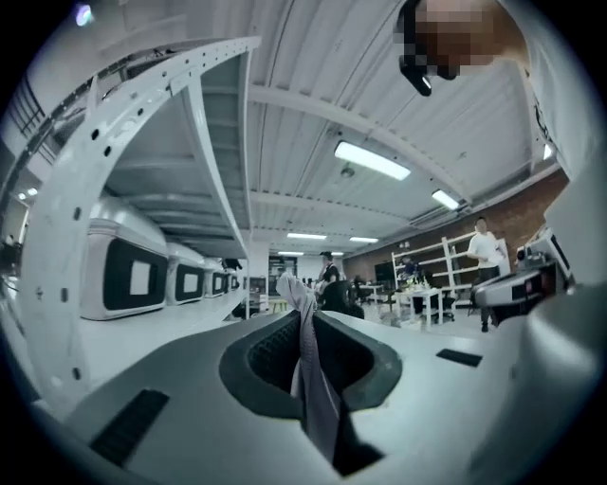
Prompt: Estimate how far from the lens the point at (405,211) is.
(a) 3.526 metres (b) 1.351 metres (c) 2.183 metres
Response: (a) 3.526 metres

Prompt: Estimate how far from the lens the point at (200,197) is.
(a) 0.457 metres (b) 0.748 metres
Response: (a) 0.457 metres

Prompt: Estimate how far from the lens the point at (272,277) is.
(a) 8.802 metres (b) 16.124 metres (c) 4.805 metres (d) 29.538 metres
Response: (c) 4.805 metres

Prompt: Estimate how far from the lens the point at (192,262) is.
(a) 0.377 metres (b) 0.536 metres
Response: (b) 0.536 metres

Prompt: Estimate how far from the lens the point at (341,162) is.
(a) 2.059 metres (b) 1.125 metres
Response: (a) 2.059 metres

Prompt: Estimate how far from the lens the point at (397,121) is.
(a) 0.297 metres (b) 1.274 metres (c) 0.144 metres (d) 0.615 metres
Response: (b) 1.274 metres

